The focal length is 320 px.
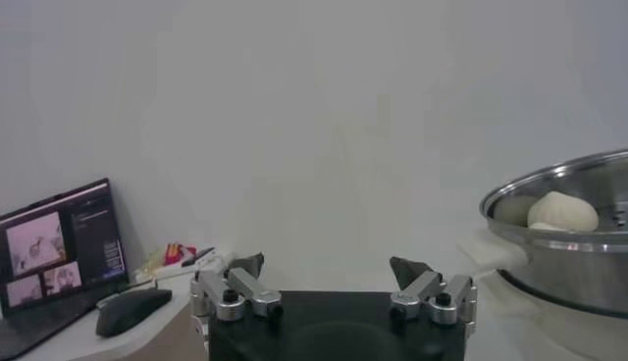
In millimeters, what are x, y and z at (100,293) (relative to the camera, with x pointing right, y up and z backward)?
(-452, -228, -679)

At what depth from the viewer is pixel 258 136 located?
699mm

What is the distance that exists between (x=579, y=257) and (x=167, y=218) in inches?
29.21

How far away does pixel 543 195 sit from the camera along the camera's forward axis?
0.450 m

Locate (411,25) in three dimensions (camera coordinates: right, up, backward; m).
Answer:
(0.191, 0.313, -0.631)

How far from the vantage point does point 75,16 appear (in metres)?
0.737

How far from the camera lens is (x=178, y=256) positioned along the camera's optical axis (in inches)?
27.35

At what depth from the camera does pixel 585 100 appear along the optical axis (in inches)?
23.61

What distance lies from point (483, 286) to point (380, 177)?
32.2 centimetres

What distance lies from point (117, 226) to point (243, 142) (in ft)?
1.190

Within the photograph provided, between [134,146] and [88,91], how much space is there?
6.74 inches

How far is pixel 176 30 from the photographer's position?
70.4 cm

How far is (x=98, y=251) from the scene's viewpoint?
0.748m

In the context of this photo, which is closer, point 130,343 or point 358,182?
point 130,343

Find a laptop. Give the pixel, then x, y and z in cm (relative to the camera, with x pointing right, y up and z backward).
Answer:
(59, 245), at (-60.9, -14.3, -76.7)

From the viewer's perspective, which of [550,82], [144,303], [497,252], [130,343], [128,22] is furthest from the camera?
[128,22]

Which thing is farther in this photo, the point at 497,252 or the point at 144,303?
the point at 144,303

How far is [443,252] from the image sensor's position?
668mm
